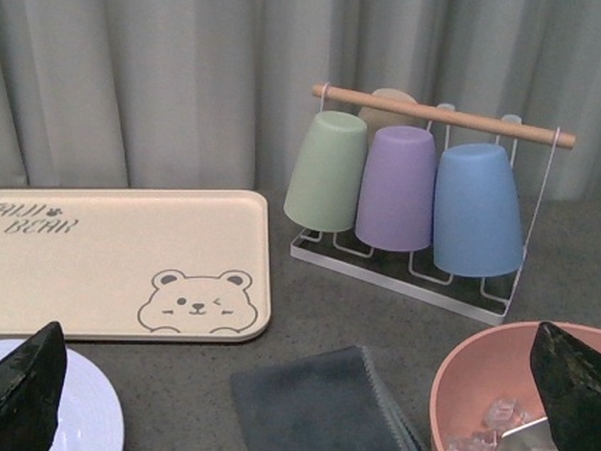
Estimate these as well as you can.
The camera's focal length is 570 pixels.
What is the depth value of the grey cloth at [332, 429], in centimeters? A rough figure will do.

Roughly 44 cm from the viewpoint.

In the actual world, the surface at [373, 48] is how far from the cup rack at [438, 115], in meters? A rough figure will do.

About 0.20 m apart.

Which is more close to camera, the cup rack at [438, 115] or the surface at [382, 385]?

Should be the surface at [382, 385].

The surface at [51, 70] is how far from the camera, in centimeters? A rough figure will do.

66 cm.

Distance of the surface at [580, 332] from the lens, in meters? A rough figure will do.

I'd estimate 0.42 m.

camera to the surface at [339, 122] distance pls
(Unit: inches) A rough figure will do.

Roughly 22 in from the viewpoint.

